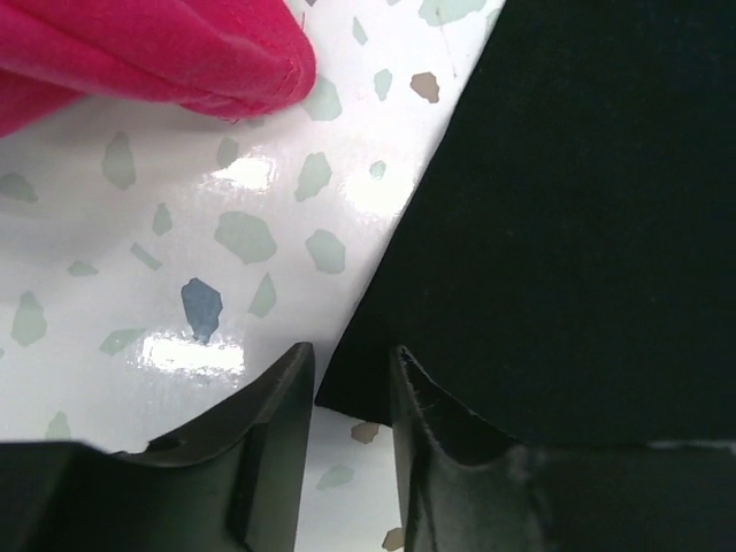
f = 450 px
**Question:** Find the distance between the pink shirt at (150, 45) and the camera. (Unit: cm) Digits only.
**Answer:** 8.2

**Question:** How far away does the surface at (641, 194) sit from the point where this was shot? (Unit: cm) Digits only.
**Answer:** 16.1

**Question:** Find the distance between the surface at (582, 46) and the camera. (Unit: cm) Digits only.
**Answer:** 15.2

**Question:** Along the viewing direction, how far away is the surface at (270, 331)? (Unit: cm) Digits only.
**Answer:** 15.0

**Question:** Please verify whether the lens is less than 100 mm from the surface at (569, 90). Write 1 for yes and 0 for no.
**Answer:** 0

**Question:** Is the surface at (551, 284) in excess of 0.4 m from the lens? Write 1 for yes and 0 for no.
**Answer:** 0

